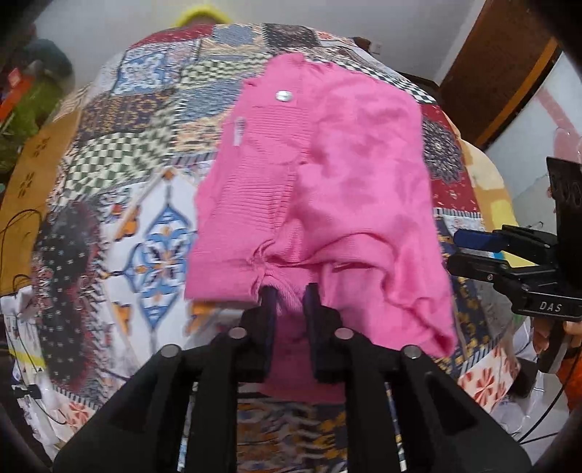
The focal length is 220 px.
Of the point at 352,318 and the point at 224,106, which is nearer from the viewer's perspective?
the point at 352,318

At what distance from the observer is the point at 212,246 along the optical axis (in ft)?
0.443

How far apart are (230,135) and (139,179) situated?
0.117 metres

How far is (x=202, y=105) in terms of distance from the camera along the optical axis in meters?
0.237

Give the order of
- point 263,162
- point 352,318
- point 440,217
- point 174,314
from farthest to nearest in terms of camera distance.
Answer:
point 440,217, point 263,162, point 174,314, point 352,318

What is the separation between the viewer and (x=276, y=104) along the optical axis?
20.1cm

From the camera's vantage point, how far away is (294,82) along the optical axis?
0.223m

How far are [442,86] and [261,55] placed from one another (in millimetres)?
2234

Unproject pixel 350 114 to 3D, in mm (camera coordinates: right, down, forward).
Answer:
(60, -124, 202)

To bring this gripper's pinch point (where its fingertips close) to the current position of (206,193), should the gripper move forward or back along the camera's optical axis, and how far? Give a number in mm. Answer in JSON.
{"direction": "forward", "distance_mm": 47}

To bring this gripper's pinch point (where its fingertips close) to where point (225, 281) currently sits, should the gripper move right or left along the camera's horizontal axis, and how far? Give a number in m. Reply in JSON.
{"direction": "left", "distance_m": 0.039}

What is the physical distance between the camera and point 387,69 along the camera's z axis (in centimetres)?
37.5

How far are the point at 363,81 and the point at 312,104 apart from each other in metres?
0.108

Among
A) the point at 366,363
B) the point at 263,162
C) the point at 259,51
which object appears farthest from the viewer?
the point at 259,51

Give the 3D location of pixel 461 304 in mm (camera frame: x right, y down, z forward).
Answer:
(147, 60, 147)

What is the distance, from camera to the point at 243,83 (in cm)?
24.7

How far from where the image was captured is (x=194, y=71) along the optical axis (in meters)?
0.343

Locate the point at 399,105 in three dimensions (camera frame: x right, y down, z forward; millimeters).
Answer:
(141, -170, 233)

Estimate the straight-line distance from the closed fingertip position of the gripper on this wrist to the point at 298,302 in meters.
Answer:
0.012

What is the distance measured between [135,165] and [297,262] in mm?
260

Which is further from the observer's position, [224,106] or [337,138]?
[224,106]

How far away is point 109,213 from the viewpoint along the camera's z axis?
0.606ft

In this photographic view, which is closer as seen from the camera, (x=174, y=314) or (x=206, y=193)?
(x=174, y=314)

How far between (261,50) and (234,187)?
0.462 metres

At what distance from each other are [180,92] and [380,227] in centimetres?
40.0

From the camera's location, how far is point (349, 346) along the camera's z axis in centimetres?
6.9

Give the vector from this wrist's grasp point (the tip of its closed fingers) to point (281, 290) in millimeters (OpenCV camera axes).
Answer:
(-6, -4, -9)
